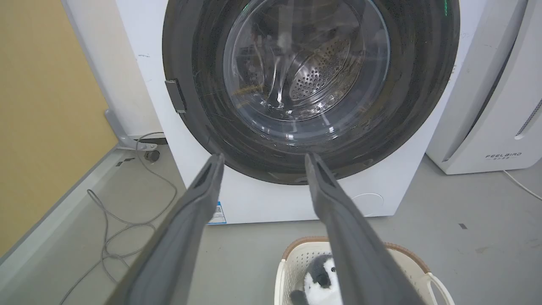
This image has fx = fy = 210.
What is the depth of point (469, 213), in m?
0.644
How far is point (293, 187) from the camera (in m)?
0.549
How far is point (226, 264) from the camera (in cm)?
57.6
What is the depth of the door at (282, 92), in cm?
37.1
